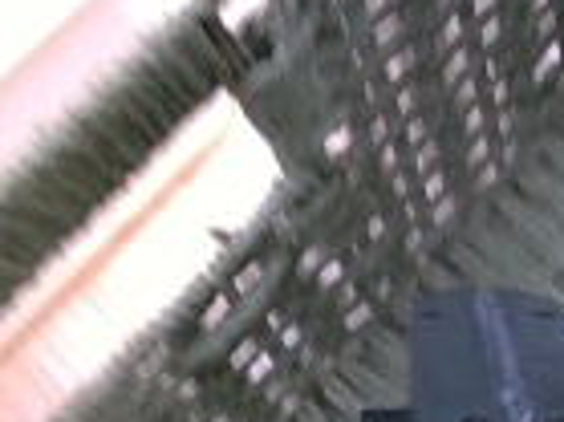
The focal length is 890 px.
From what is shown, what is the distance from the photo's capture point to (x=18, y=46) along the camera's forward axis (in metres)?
0.24

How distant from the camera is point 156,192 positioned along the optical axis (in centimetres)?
29.7

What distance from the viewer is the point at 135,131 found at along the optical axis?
0.15m

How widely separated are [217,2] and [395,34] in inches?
1.79

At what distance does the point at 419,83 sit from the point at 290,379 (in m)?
0.08

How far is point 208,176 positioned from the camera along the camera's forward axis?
0.980ft

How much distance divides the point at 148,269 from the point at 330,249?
9.9 cm

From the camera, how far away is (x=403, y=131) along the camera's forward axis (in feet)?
0.66

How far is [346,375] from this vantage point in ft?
0.74

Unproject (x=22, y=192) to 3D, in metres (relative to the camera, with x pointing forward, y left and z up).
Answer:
(0.148, 0.040, 0.002)

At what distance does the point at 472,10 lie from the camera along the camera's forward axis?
199 mm

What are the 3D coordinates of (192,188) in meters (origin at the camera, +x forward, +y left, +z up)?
(0.298, 0.028, 0.007)

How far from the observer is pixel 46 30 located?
246 mm

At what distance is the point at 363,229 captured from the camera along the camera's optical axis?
0.680 ft

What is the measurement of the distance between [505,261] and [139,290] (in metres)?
0.12

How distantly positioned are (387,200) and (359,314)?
33 mm

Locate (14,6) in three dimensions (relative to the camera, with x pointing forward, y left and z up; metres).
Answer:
(0.388, 0.107, 0.082)
